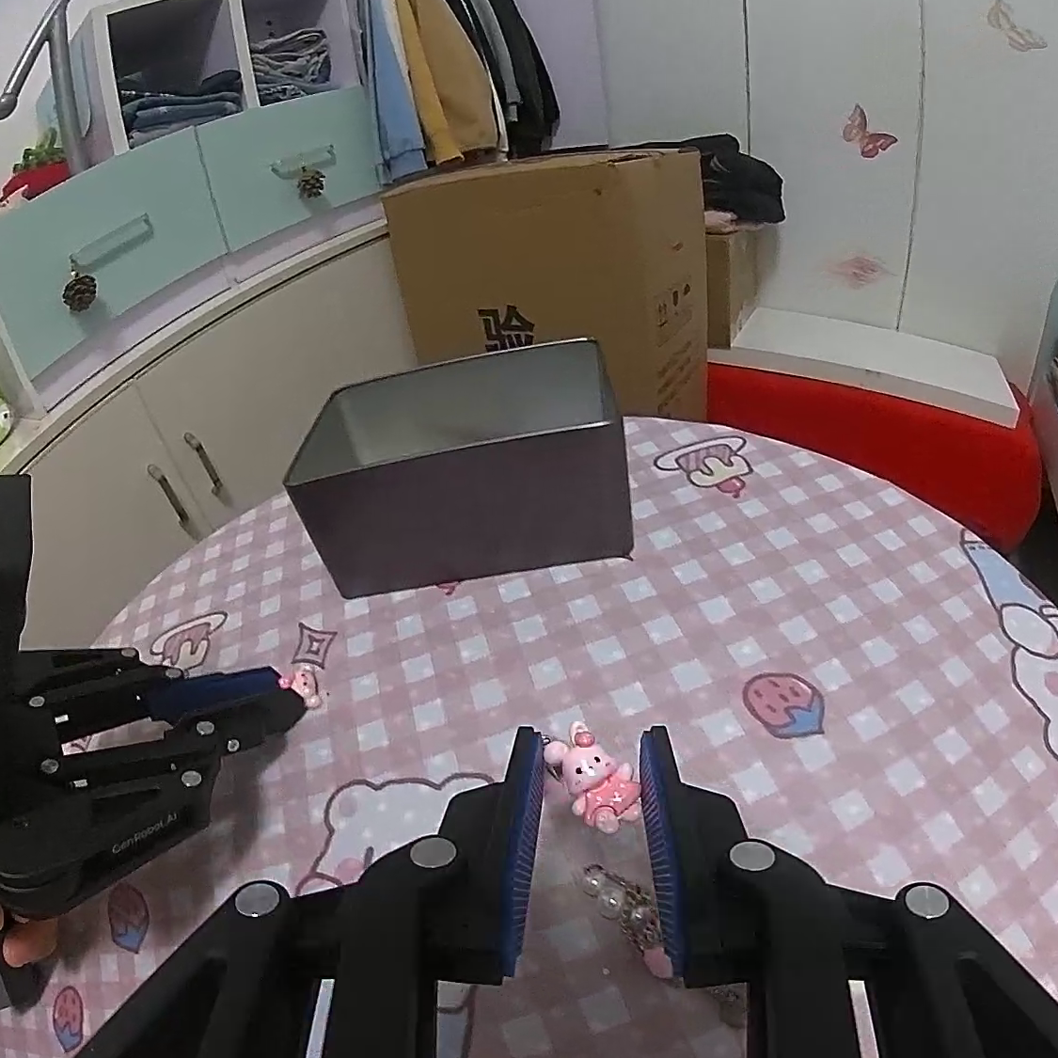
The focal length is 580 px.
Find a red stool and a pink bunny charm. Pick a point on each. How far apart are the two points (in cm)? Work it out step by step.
Red stool: pixel (969, 467), depth ≈ 100.3 cm
Pink bunny charm: pixel (603, 790), depth ≈ 13.0 cm
Offset in the image plane ≈ 83.9 cm
Depth offset = 100.3 − 13.0 = 87.3 cm
Total distance = √(offset in the image plane² + depth offset²) = √(83.9² + 87.3²) = 121.1 cm
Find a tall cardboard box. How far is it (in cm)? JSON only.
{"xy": [556, 246], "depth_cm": 71.2}
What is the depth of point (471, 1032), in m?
0.13
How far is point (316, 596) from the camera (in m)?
0.27
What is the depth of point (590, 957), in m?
0.15
